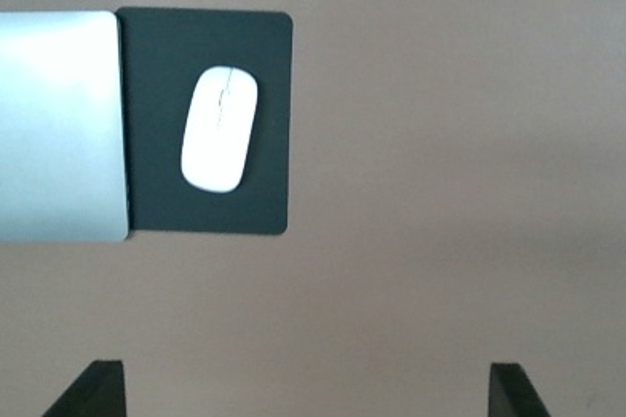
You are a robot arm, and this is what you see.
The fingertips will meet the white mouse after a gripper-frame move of 10.2cm left, 6.9cm up and 40.1cm forward.
